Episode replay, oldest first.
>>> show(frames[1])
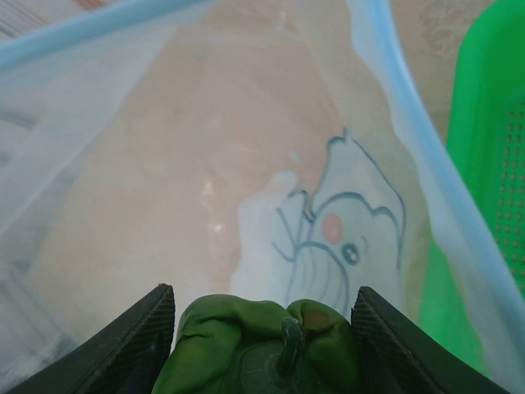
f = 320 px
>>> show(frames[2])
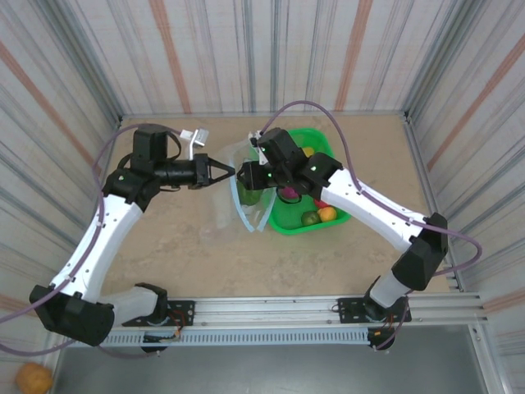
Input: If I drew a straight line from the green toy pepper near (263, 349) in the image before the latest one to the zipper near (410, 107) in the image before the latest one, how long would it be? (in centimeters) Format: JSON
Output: {"value_cm": 32.4}
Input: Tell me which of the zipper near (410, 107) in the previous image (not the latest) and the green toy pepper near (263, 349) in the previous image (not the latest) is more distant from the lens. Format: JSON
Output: {"value": "zipper"}
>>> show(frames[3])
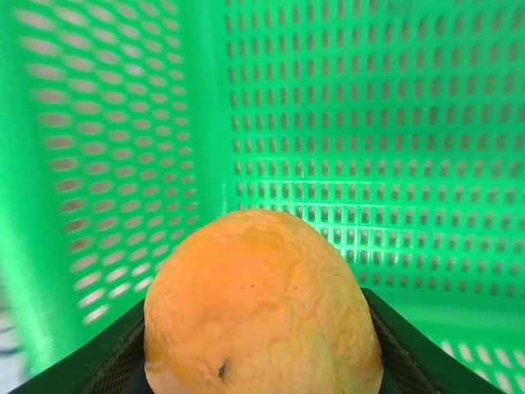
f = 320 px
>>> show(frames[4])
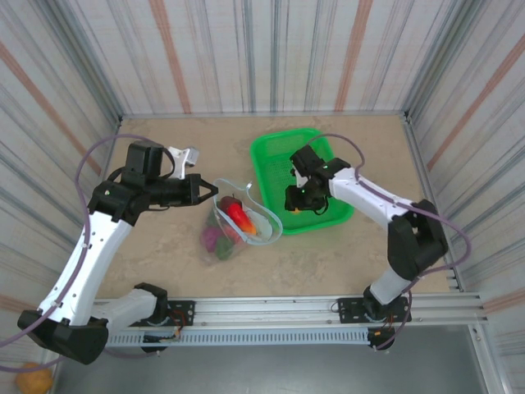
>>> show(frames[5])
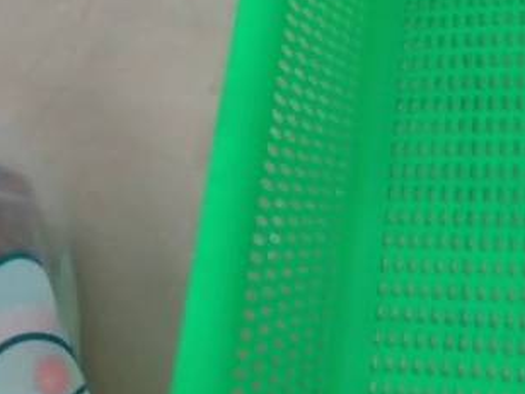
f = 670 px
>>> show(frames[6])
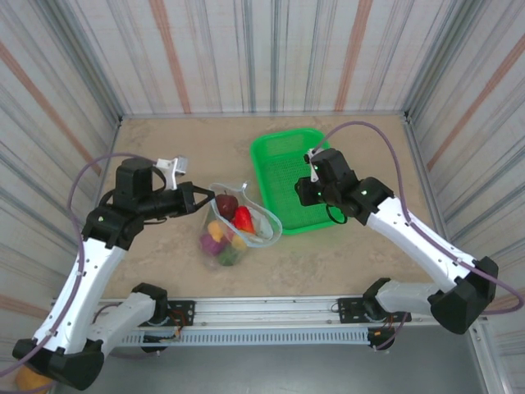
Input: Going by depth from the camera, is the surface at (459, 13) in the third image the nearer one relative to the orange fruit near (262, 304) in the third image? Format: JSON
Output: {"value": false}
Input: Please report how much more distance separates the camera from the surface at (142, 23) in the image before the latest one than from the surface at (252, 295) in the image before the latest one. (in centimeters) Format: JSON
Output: {"value_cm": 16.9}
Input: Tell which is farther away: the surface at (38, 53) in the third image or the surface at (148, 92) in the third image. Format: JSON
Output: {"value": "surface at (148, 92) in the third image"}
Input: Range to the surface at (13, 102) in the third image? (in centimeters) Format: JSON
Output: {"value_cm": 9.4}
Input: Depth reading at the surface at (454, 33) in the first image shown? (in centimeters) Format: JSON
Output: {"value_cm": 33.9}
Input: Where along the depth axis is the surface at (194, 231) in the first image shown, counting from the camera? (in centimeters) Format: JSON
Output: {"value_cm": 42.2}
